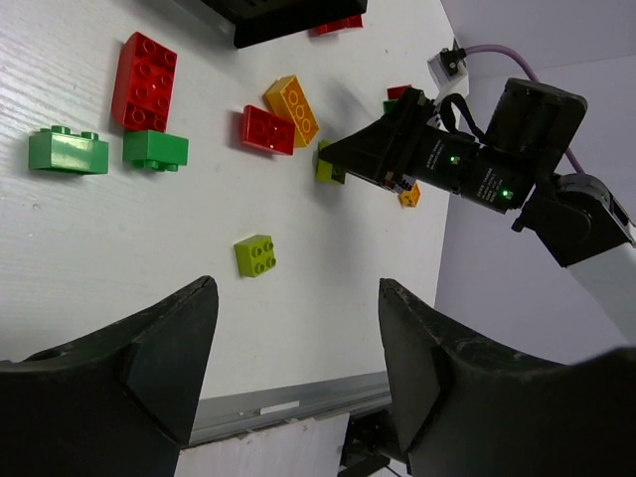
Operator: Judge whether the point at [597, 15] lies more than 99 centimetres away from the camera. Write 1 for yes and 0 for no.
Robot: 0
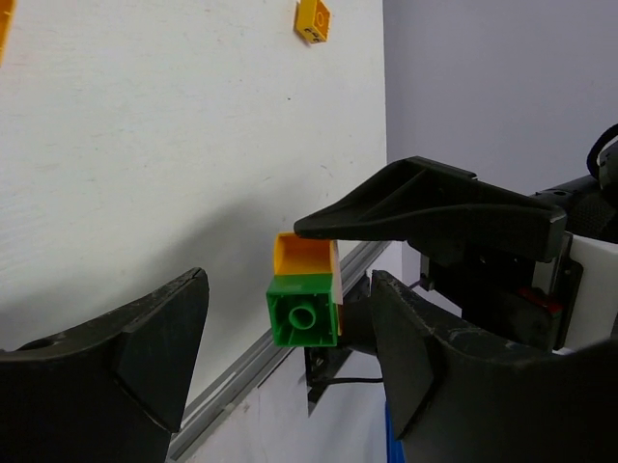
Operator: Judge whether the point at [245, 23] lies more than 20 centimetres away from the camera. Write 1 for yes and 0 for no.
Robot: 1
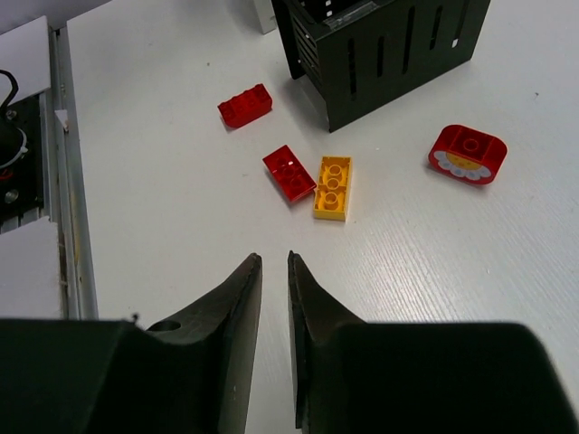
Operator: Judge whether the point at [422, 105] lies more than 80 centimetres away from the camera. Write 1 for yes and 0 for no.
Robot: 0
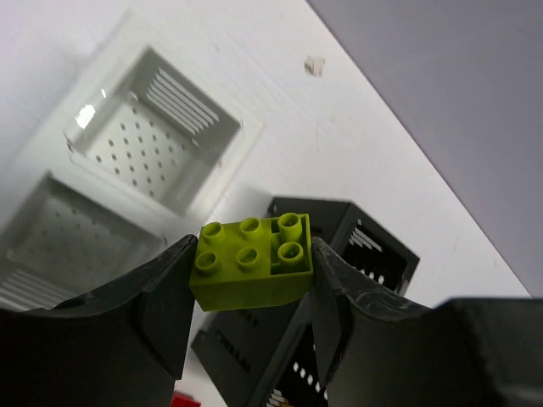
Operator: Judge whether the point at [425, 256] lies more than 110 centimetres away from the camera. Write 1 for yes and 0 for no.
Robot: 0
